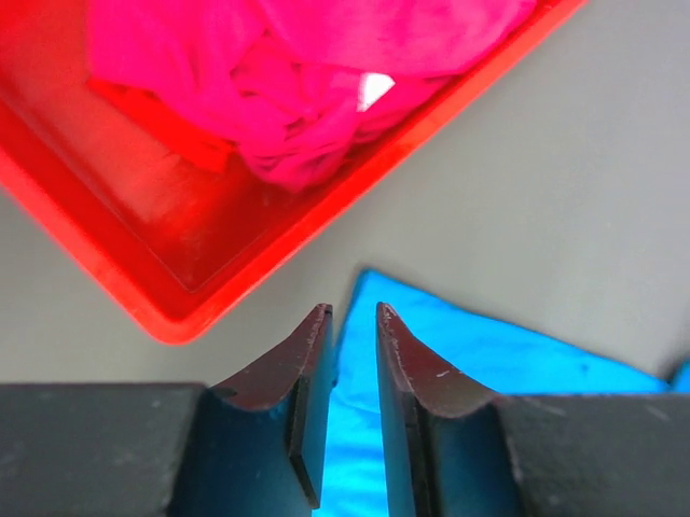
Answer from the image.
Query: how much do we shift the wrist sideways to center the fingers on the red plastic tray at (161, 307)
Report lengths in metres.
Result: 0.113 metres left
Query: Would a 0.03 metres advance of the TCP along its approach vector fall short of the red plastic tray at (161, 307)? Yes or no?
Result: Yes
